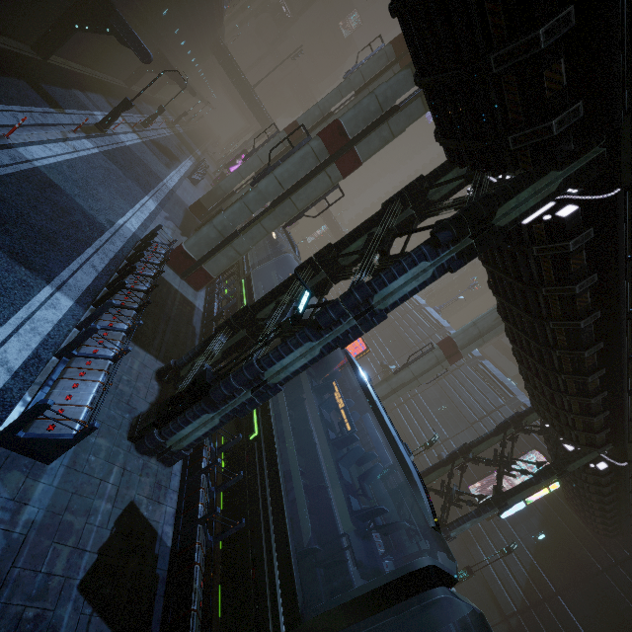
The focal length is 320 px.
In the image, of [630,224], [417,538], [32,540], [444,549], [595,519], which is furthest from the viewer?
[444,549]

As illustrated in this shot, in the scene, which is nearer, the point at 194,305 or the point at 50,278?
the point at 50,278

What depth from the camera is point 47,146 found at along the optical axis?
41.0 ft

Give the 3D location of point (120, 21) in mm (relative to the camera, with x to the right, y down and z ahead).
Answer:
(-10618, -16047, 17203)

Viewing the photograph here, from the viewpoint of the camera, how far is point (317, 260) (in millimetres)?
8859

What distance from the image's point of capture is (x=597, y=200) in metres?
6.32

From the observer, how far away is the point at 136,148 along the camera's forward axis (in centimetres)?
2219

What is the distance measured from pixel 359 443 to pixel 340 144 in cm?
1934

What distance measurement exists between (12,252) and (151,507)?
23.6ft

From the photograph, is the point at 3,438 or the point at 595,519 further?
the point at 595,519

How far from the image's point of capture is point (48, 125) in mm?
13578

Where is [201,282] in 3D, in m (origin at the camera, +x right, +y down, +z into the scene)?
(-5.72, -1.66, 15.84)

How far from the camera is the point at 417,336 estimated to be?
133 ft

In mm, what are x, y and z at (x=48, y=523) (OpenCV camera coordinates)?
(-4497, 3500, 5320)

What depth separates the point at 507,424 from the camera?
15883 millimetres

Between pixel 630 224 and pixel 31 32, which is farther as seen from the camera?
pixel 31 32

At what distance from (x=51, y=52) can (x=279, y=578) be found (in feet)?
86.9

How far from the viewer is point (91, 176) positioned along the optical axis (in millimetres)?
14031

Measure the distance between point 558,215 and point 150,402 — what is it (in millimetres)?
10966

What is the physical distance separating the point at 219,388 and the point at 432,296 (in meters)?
66.3

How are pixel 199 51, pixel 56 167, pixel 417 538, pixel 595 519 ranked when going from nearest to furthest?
pixel 56 167
pixel 595 519
pixel 417 538
pixel 199 51

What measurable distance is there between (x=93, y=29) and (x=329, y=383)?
22981 mm

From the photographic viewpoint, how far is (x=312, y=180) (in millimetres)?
14578
